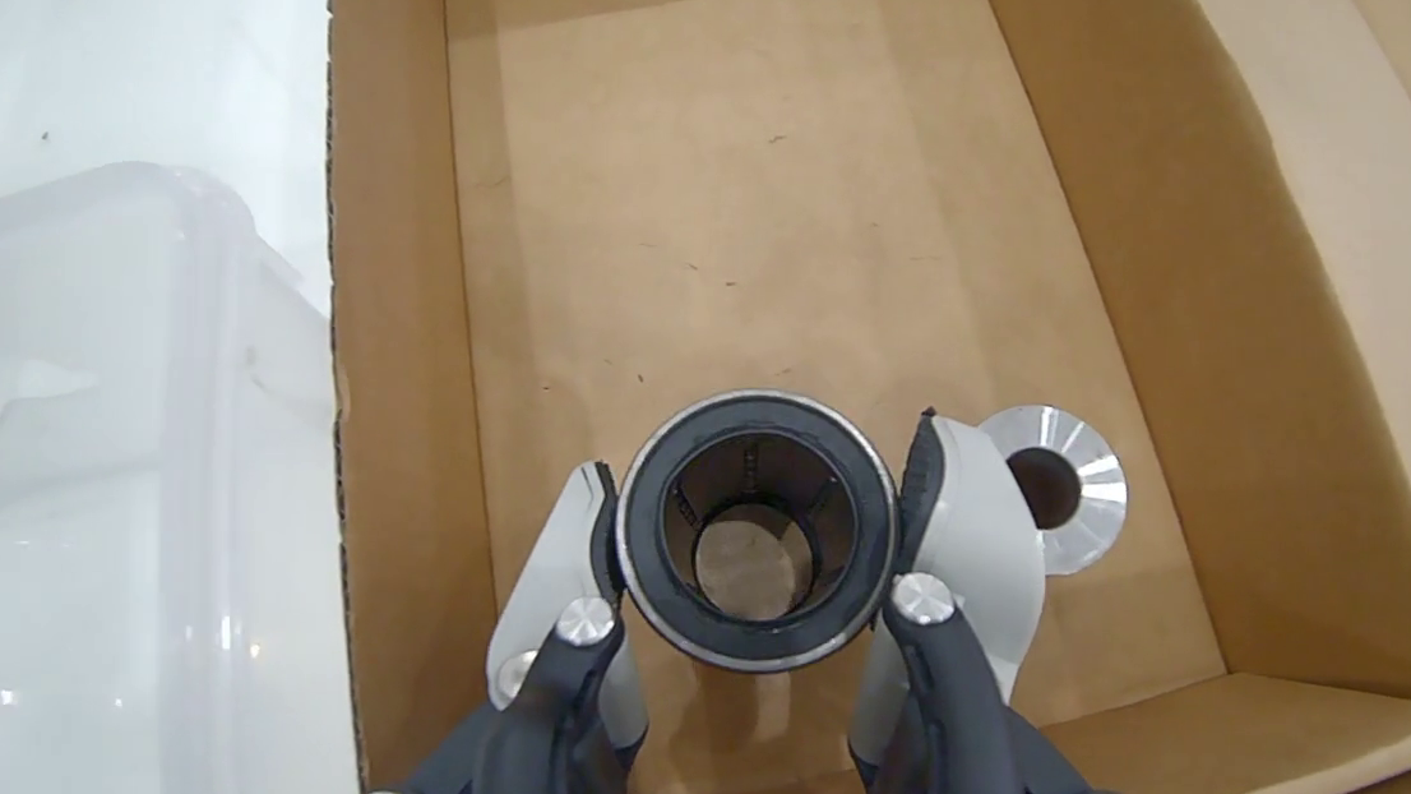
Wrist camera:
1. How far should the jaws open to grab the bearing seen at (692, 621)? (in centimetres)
Best guess: 4.8 centimetres.
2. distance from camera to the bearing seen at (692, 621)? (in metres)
Maybe 0.103 metres.
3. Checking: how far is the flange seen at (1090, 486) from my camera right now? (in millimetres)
It's roughly 132 millimetres from the lens.
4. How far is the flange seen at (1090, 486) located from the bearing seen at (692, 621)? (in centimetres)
9.1 centimetres
